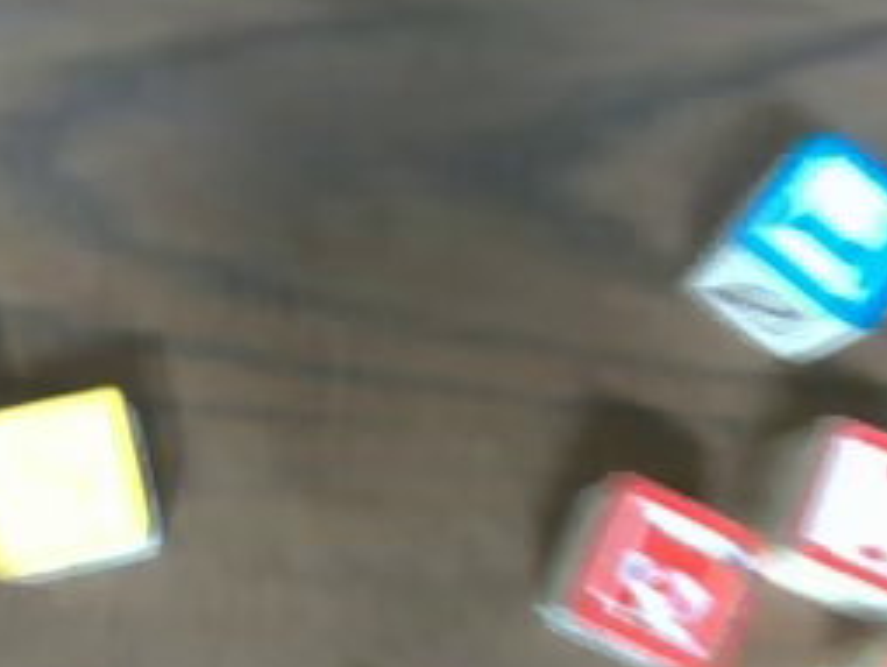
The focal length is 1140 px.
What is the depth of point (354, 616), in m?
0.241
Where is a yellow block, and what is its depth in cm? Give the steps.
Location: (64, 483)
Edge pixels: (44, 403), (77, 571)
Size in pixels = sqrt((77 - 44)^2 + (571 - 403)^2) = 171 px
Actual size: about 3.2 cm
Depth = focal length * actual size / size in pixels = 1140 * 3.2 / 171 = 21.3 cm
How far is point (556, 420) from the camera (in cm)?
24.7
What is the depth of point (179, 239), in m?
0.250
